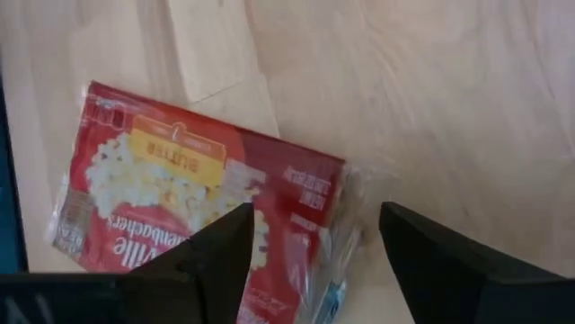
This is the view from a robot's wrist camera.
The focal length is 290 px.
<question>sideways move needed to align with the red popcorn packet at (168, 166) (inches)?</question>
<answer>2.8 inches to the left</answer>
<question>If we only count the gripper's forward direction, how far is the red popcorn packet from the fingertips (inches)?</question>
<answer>about 1.5 inches</answer>
